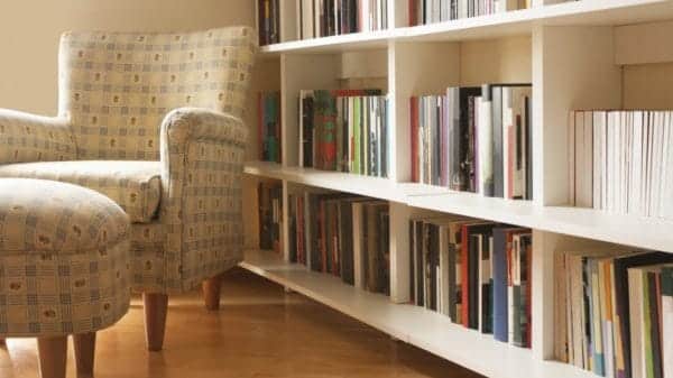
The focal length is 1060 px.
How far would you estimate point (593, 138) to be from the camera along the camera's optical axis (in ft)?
6.91

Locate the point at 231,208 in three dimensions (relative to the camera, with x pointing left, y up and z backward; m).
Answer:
(0.30, -0.05, -3.02)

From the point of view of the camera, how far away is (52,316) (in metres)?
2.12

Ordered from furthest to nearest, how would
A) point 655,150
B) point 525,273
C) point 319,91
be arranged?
point 319,91, point 525,273, point 655,150

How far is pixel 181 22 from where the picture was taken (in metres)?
3.85

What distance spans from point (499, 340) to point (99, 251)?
2.96ft

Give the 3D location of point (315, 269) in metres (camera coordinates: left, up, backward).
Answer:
(0.07, -0.25, -3.33)

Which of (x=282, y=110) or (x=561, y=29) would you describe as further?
(x=282, y=110)

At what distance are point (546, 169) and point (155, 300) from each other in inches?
44.2

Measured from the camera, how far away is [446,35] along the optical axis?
100.0 inches

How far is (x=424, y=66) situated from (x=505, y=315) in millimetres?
751

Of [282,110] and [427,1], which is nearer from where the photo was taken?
[427,1]

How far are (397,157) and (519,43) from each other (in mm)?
426

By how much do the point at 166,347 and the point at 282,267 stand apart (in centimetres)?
69

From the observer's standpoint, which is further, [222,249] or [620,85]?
[222,249]

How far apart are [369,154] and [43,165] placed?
0.92 metres

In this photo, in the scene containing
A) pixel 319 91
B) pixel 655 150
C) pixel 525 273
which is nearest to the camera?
pixel 655 150

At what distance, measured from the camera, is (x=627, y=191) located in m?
2.03

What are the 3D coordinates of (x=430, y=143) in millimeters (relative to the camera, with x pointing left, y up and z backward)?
(-236, 116, -2672)

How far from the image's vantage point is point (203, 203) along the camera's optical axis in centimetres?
283

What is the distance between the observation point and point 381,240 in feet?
9.61

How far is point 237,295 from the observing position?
350 cm

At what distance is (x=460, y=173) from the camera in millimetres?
2553
